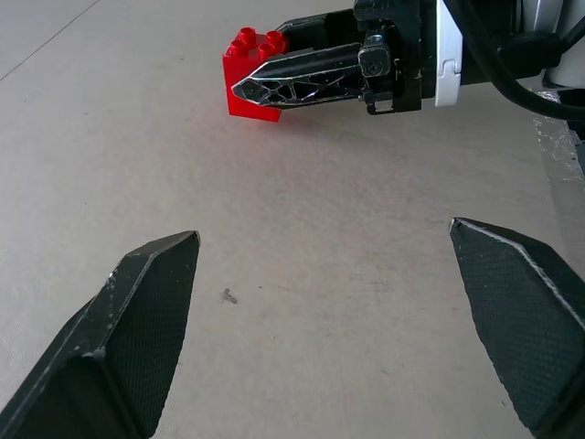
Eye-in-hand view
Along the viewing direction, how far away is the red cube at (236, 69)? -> 19.3 cm
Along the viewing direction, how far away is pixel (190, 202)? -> 19.8 cm
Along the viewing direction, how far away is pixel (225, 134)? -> 22.9 cm
